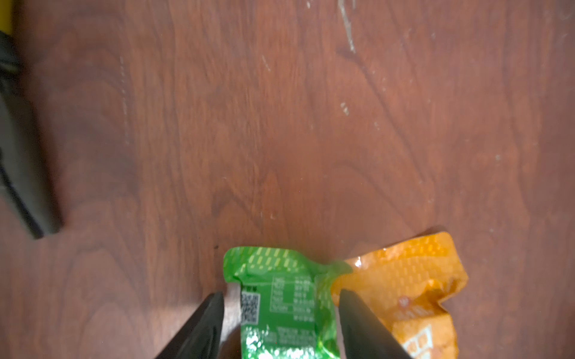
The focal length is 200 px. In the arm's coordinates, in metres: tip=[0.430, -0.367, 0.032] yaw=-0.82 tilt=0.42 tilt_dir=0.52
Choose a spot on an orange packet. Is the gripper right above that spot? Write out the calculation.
Orange packet: at (408, 275)
Going straight down, the gripper lands at: (284, 296)
Offset right in the image ≈ 0.067 m
Offset up in the image ≈ 0.003 m
Image right, in the arm's axes = (cos(yaw), sin(yaw)) = (cos(-0.82), sin(-0.82)) = (0.682, -0.731)
Image up, in the arm's axes = (-sin(yaw), cos(yaw)) = (0.731, 0.682)
Move = offset right * image right + offset up * image up = 0.067 * (0.682, -0.731) + 0.003 * (0.731, 0.682) = (0.048, -0.047) m
Target = tip + move = (0.430, -0.367) + (0.048, -0.047) = (0.478, -0.414) m
Length of the move = sqrt(0.048^2 + (-0.047)^2) = 0.067 m
Lined up (within 0.02 m)? 0.067 >= 0.02, so no
